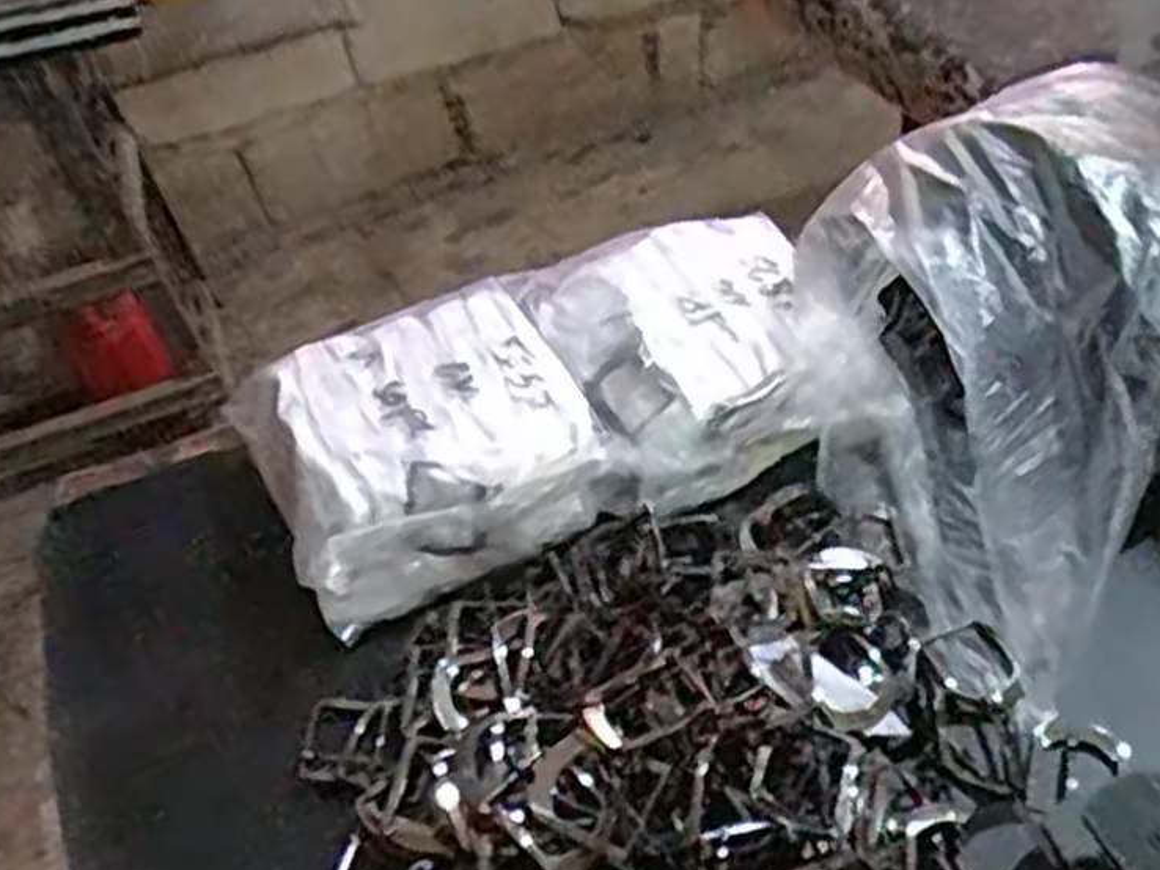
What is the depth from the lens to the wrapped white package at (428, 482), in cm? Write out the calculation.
Edge pixels: (296, 581), (609, 433)
Real size parallel to the image plane ≈ 19.6 cm
Apparent size = sqrt((609 - 296)^2 + (581 - 433)^2) = 346 px
Focal length ≈ 1150 px
Depth = focal length * real size / apparent size = 1150 * 19.6 / 346 = 65.1 cm
